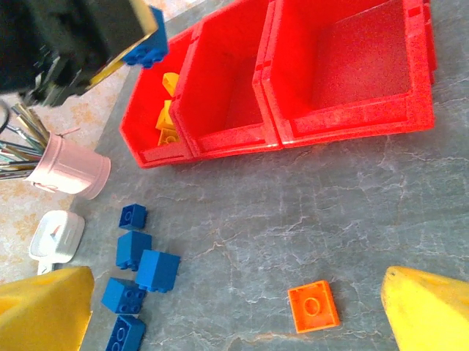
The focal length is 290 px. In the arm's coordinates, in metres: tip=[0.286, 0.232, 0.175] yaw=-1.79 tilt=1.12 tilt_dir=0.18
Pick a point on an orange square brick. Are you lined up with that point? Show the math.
Orange square brick: pixel (311, 301)
Going straight down, the gripper lands at: (377, 311)
Error right in the picture ≈ -0.045 m
Error up in the picture ≈ 0.008 m
Picture right, in the arm's axes = (cos(yaw), sin(yaw)) = (cos(-1.79), sin(-1.79)) = (-0.217, -0.976)
Picture up, in the arm's axes = (-sin(yaw), cos(yaw)) = (0.976, -0.217)
Move = error right × picture right + error up × picture up = -0.045 × (-0.217, -0.976) + 0.008 × (0.976, -0.217) = (0.018, 0.042) m
Goal = tip + move = (0.286, 0.232) + (0.018, 0.042) = (0.304, 0.274) m
Length of the move = √(0.018² + 0.042²) = 0.046 m
Lined up (within 0.02 m)? 0.046 ≥ 0.02, so no
